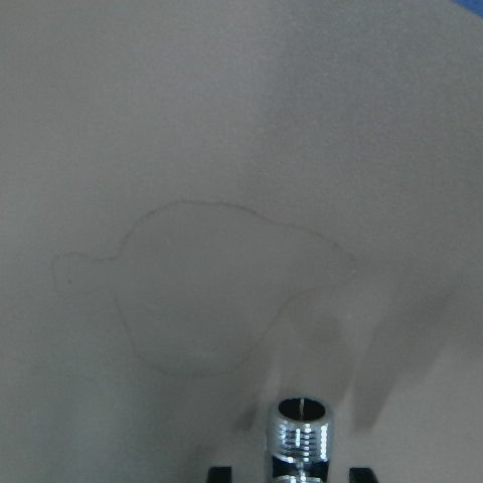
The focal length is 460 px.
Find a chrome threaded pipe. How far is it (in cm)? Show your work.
Pixel: (300, 425)
Endpoints: (268, 439), (330, 439)
Apparent size = 330 − 268 = 62 px
True size ≈ 2.0 cm
Depth = focal length × true size ÷ apparent size = 460 × 2.0 ÷ 62 = 14.8 cm
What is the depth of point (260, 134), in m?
0.157
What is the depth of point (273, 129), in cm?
15.6
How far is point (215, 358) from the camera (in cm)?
17.5
